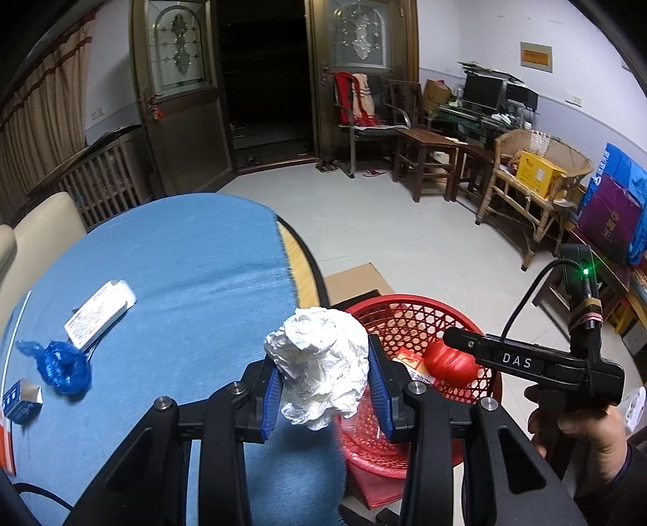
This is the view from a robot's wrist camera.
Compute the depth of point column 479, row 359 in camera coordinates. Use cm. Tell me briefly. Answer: From the viewpoint of this photo, point column 479, row 359 is 14.2 cm away.
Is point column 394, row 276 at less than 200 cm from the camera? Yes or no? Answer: yes
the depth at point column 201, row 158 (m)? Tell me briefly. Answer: Measured from the camera, point column 201, row 158 is 1.774 m away.
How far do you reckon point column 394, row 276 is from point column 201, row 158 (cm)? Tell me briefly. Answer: Point column 394, row 276 and point column 201, row 158 sit about 182.5 cm from each other.
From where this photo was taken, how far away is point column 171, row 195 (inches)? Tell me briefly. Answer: The z-distance from the camera to point column 171, row 195 is 62.2 in.
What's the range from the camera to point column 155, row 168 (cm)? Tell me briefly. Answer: The camera sees point column 155, row 168 at a depth of 137.3 cm.
